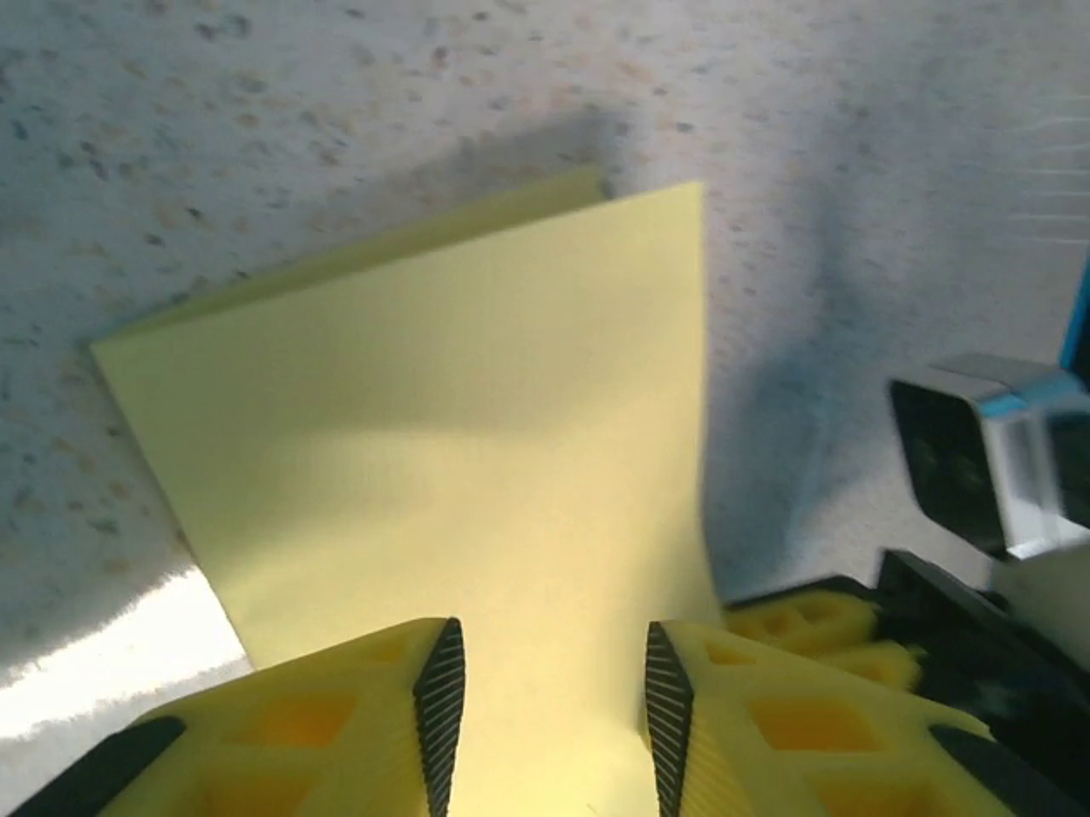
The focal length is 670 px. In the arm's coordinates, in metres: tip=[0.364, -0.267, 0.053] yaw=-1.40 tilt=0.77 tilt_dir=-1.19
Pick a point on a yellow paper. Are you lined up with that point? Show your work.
Yellow paper: pixel (455, 429)
Where the gripper would land if lowered straight down: (398, 539)
Error right in the picture: about 0.013 m
Error up in the picture: about 0.018 m
Picture right, in the arm's axes = (cos(yaw), sin(yaw)) = (cos(-1.40), sin(-1.40)) = (0.170, -0.985)
Picture up, in the arm's axes = (-sin(yaw), cos(yaw)) = (0.985, 0.170)
Move = error right * picture right + error up * picture up = 0.013 * (0.170, -0.985) + 0.018 * (0.985, 0.170) = (0.020, -0.010) m
New position = tip + move = (0.364, -0.267) + (0.020, -0.010) = (0.384, -0.277) m
Length of the move = sqrt(0.020^2 + (-0.010)^2) = 0.022 m
Lined up (within 0.02 m)? 0.022 >= 0.02, so no
